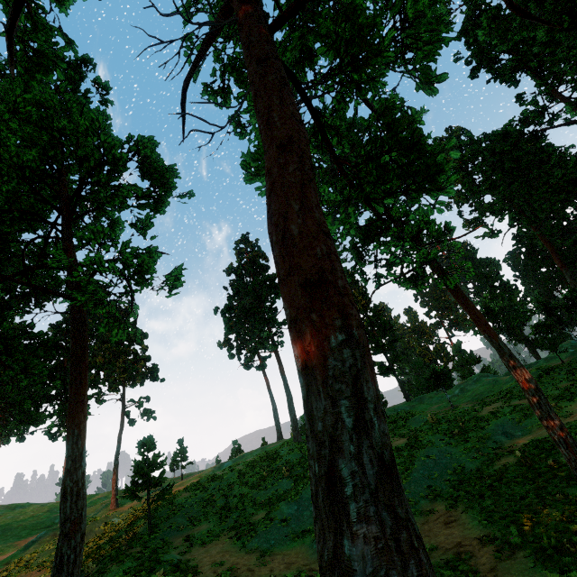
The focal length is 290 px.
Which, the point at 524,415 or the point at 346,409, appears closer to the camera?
the point at 346,409

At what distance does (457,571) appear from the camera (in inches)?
373

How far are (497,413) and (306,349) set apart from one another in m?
26.8

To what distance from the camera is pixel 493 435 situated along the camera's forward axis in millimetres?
18609

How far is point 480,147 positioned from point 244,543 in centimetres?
5163

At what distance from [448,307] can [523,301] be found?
14905 mm

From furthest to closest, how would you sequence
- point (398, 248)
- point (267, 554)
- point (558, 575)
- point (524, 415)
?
1. point (524, 415)
2. point (267, 554)
3. point (558, 575)
4. point (398, 248)

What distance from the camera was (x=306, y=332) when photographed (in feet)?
5.43

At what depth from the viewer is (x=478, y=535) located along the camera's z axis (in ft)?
36.2

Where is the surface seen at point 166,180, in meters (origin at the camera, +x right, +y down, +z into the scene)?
(-4.72, -4.17, 11.16)

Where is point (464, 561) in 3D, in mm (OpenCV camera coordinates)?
(6076, 9401, 9945)

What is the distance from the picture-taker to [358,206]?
671 inches

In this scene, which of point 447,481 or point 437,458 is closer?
point 447,481

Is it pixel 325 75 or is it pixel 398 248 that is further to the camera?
pixel 398 248

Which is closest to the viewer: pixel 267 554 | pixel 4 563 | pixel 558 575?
pixel 558 575

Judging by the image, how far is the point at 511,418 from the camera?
19.4 meters

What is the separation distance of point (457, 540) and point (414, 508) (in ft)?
12.2

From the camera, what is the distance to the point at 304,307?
1703 millimetres

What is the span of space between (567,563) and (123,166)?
61.1ft

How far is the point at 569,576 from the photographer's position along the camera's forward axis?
7.83 metres

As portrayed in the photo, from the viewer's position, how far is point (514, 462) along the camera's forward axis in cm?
1479

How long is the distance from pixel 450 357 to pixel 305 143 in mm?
67707

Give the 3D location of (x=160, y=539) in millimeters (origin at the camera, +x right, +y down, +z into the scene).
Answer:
(-8415, 16563, 19031)
